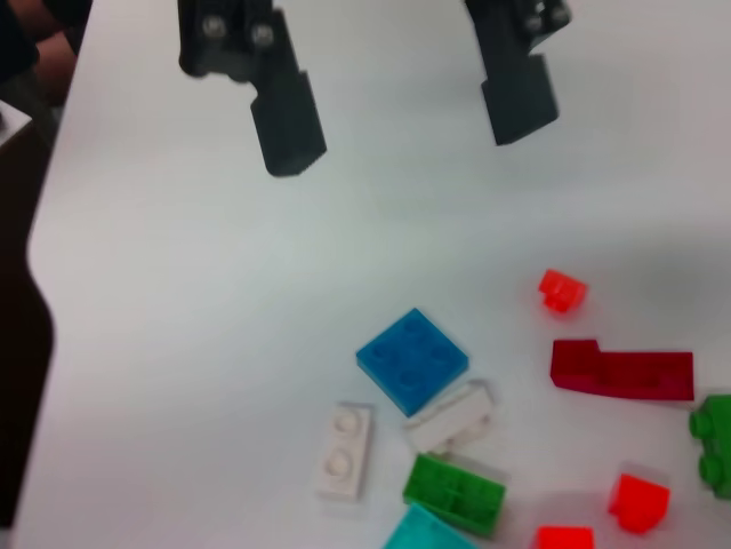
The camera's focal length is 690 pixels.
pixel column 111, row 132 z-depth ... 362 millimetres.
camera-to-pixel column 305, row 440 distance ... 259 millimetres.
depth reading for pixel column 360, row 479 ... 243 millimetres.
depth reading for pixel column 340, row 78 ... 367 millimetres.
distance camera to pixel column 492, row 379 ... 266 millimetres.
